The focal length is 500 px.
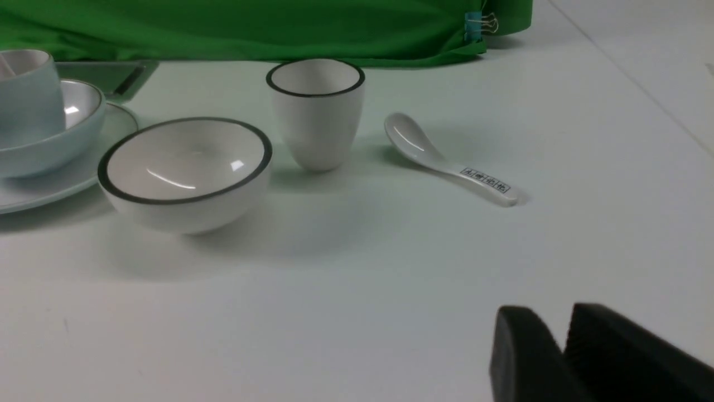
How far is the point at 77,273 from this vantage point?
0.328 metres

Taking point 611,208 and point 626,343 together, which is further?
point 611,208

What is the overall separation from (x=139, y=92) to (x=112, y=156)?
0.789 ft

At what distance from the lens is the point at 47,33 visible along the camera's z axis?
0.603 meters

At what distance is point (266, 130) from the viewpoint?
488 mm

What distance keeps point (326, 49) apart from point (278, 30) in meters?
0.060

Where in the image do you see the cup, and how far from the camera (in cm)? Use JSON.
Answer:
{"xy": [27, 94], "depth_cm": 36.8}

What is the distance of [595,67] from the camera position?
2.061 ft

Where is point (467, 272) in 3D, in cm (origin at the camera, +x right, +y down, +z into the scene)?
(6.6, 4.1, 33.3)

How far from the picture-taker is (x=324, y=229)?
0.368m

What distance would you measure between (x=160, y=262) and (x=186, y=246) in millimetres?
20

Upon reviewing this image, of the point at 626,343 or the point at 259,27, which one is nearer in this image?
the point at 626,343

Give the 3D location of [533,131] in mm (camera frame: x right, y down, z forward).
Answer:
(161, -76, 491)

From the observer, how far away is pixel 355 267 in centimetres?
33.6

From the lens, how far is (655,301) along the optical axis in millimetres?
313

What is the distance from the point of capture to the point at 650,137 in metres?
0.483

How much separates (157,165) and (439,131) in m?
0.258

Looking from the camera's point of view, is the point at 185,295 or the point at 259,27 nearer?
the point at 185,295
